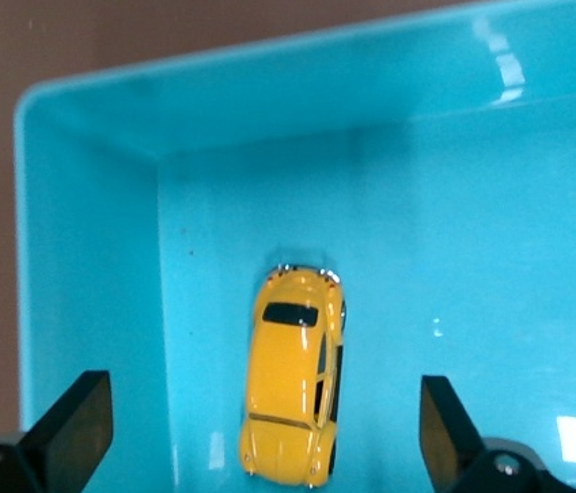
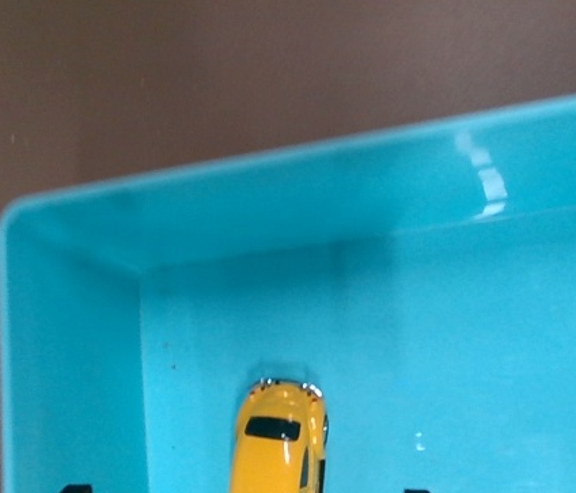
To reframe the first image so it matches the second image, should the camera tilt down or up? up
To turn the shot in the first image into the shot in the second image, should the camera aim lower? no
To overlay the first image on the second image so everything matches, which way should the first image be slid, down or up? down
